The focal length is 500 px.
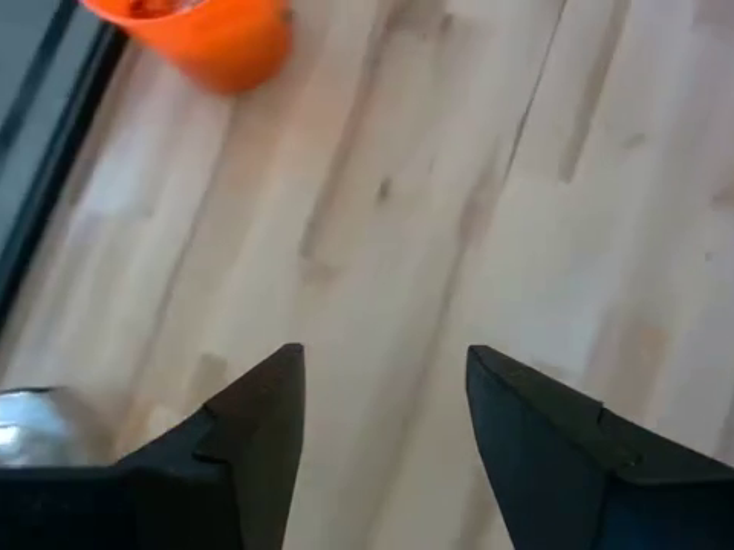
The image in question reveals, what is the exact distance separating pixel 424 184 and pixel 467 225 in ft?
0.148

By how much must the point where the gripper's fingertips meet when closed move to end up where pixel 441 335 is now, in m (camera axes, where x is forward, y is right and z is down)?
(0.247, 0.048, 0.023)

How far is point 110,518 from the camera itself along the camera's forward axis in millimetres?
35

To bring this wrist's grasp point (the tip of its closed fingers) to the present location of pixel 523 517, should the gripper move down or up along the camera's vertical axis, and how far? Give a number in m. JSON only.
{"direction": "down", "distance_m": 0.021}

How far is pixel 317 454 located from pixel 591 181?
0.277m

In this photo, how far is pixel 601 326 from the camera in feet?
1.120

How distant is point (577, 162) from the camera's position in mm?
363

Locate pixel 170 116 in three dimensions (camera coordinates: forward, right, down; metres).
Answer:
(0.422, -0.171, -0.138)

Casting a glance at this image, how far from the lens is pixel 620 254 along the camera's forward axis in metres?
0.348

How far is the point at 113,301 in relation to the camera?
1.314 ft

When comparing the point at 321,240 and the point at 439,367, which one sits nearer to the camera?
the point at 439,367

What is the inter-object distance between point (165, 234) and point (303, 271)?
0.125 meters

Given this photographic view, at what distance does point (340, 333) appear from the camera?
1.206 ft

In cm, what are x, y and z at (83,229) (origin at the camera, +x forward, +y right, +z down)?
(41.7, -24.7, -3.9)

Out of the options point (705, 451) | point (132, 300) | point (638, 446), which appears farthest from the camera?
point (132, 300)

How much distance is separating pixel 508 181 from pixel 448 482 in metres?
0.217

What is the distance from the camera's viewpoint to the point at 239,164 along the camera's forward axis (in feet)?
1.326

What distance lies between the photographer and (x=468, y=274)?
0.361 meters

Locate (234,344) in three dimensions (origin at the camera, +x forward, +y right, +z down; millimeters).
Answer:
(379, -103, 54)

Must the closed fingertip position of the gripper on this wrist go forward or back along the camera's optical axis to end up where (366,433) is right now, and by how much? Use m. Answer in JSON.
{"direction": "forward", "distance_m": 0.243}

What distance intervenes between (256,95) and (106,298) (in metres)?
0.212

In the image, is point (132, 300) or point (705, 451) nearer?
point (705, 451)

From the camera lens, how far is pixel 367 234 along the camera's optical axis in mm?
378

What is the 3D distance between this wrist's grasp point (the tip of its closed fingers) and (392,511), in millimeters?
272

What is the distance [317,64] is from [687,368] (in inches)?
13.86

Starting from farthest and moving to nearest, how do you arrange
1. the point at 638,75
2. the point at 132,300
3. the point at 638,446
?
the point at 132,300 > the point at 638,75 > the point at 638,446

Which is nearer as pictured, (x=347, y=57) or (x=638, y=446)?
(x=638, y=446)
